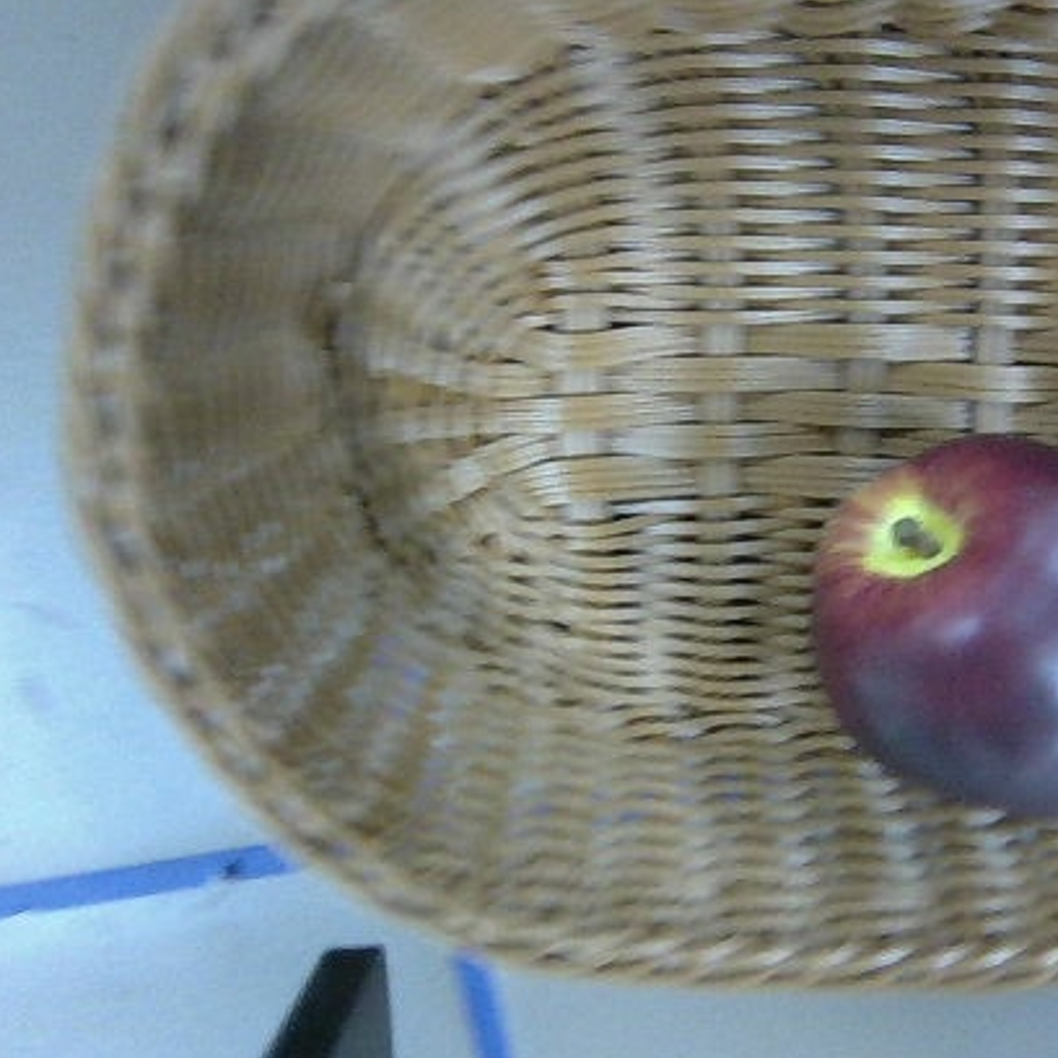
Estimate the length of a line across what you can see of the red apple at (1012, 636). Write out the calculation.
Actual span ≈ 8.0 cm
Edges: (1012, 436), (1012, 810)
Span in the image = 810 − 436 = 374 px
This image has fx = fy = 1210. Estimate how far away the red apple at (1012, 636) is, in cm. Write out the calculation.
Distance from the camera = focal length × actual span ÷ span in the image = 1210 × 8.0 ÷ 374 = 25.9 cm
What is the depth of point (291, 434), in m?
0.27
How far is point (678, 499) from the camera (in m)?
0.29
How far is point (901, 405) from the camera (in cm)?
28.1
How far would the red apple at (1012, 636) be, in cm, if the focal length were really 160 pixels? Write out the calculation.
Distance from the camera = focal length × actual span ÷ span in the image = 160 × 8.0 ÷ 374 = 3.4 cm
